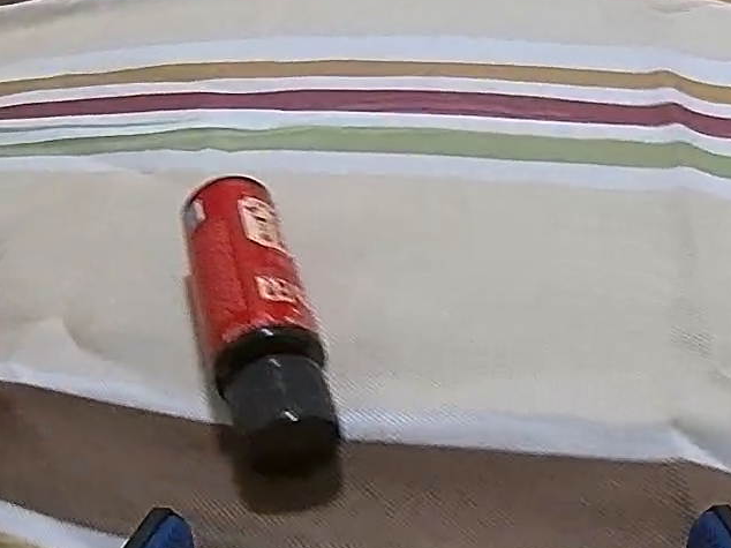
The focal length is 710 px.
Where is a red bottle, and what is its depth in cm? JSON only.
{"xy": [257, 328], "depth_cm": 13.0}
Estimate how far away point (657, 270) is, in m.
0.16
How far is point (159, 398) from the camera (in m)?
0.15
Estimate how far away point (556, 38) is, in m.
0.23
